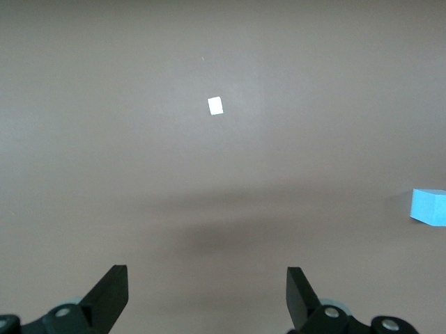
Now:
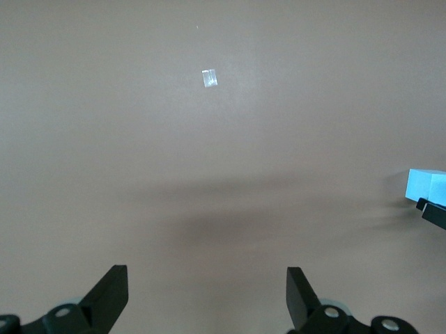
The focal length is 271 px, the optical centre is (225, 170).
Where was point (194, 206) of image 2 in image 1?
[202, 229]
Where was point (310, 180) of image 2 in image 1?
[315, 202]
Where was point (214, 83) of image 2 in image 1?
[220, 110]
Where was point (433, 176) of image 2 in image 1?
[436, 196]
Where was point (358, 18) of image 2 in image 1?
[356, 46]
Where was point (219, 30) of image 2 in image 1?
[224, 61]
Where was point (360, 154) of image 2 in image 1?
[364, 176]
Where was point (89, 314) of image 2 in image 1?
on the gripper
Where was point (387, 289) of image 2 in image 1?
[397, 310]
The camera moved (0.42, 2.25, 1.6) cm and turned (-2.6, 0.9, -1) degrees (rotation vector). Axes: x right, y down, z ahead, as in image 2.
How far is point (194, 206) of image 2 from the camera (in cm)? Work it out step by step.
Same point in image 1: (202, 229)
Lens distortion: small
With the camera's turn undone = (202, 229) rotated by (2.6, -0.9, 1) degrees = (197, 216)
Shift in y = 216 - 206 = 10 px
Pixels from centre = 216 - 170 = 46 px
Depth = (focal length * move down - pixels from centre * move ahead) / shift = (271 * 2.25 - 46 * 1.6) / 10 = (609.75 - 73.6) / 10 = 536.15 / 10 = 53.6 cm
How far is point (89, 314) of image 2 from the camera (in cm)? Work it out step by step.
Same point in image 1: it moves with the camera, so can't triangulate
Depth by eye: about 11.3 cm
